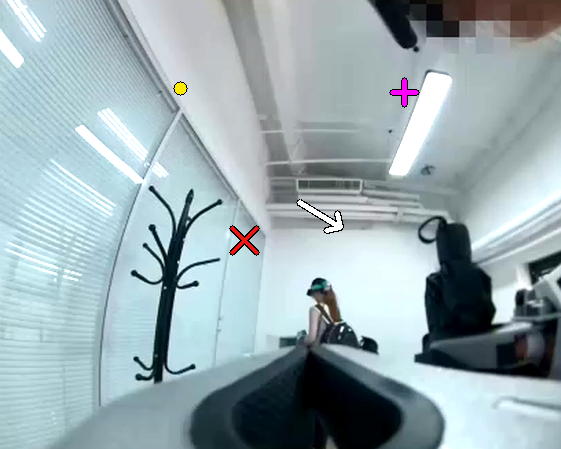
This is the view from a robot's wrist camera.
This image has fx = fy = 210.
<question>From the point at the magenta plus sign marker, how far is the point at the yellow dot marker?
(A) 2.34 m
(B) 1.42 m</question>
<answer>A</answer>
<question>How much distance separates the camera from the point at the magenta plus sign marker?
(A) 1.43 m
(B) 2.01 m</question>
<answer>B</answer>
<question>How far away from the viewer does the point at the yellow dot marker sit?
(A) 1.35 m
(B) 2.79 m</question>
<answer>A</answer>
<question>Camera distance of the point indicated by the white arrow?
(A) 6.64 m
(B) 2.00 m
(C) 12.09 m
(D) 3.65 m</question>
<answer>D</answer>
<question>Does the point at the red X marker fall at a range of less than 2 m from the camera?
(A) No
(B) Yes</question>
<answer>A</answer>
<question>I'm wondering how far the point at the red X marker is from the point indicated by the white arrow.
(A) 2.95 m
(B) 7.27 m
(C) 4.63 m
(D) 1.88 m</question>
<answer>D</answer>
